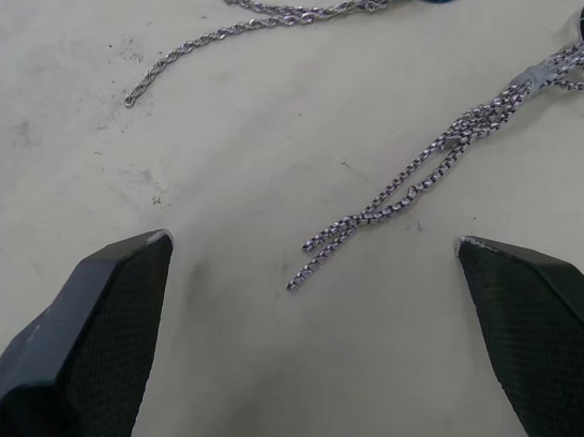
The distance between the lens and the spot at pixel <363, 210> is 11 cm.
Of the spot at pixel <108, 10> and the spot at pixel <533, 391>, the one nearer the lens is the spot at pixel <533, 391>.
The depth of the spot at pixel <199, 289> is 11 cm.
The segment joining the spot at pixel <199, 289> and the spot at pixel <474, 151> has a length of 8 cm.
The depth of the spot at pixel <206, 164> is 12 cm.
